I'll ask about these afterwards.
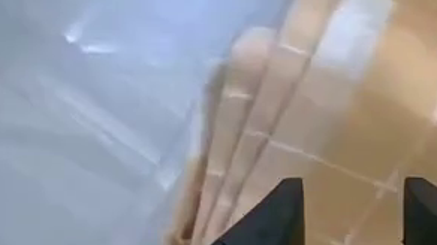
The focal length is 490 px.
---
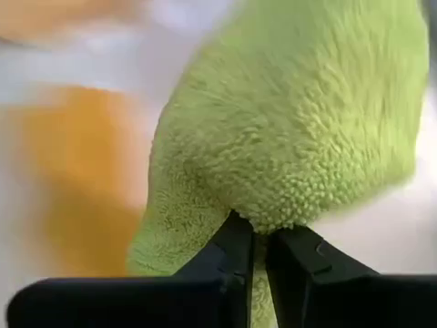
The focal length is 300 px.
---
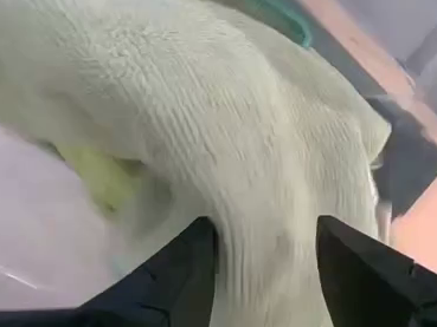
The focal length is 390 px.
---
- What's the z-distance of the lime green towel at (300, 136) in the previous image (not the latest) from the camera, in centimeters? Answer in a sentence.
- The z-distance from the camera to the lime green towel at (300, 136) in the previous image (not the latest) is 9.1 cm.
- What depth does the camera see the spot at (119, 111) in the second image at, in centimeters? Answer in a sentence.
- In camera coordinates, the spot at (119, 111) in the second image has a depth of 36.0 cm.
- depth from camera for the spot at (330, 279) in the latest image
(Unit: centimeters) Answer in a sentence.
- Seen from the camera, the spot at (330, 279) in the latest image lies at a depth of 9.2 cm.
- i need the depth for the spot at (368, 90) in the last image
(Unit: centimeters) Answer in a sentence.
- The estimated depth of the spot at (368, 90) in the last image from the camera is 27.7 cm.
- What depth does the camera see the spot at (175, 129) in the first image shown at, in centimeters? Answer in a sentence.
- Relative to the camera, the spot at (175, 129) in the first image shown sits at a depth of 36.1 cm.
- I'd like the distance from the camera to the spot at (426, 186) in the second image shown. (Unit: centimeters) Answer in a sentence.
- The camera's distance to the spot at (426, 186) in the second image shown comes out to 39.8 cm.
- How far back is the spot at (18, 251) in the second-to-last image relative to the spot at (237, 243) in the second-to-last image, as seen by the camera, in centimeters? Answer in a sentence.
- The distance from the camera to the spot at (18, 251) in the second-to-last image minus the distance to the spot at (237, 243) in the second-to-last image comes out to 23.0 cm.
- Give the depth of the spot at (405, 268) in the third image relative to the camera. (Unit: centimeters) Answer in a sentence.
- The spot at (405, 268) in the third image is at a depth of 7.2 cm.
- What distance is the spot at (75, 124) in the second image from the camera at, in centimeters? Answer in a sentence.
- From where the picture was taken, the spot at (75, 124) in the second image is about 33.8 cm away.
